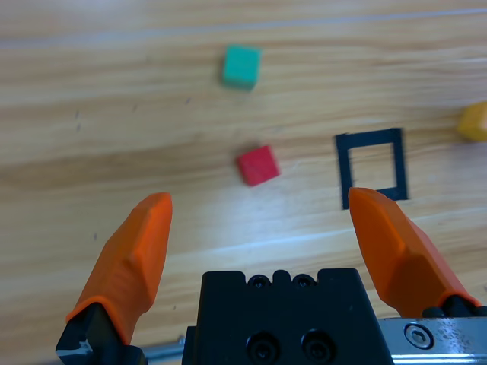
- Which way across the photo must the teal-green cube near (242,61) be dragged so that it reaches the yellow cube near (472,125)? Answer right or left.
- Right.
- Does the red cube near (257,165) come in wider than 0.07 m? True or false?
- False.
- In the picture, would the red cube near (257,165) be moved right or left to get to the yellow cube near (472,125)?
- Right.
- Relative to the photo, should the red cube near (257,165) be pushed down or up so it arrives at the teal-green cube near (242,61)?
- Up.
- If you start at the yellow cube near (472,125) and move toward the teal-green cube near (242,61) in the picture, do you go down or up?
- Up.
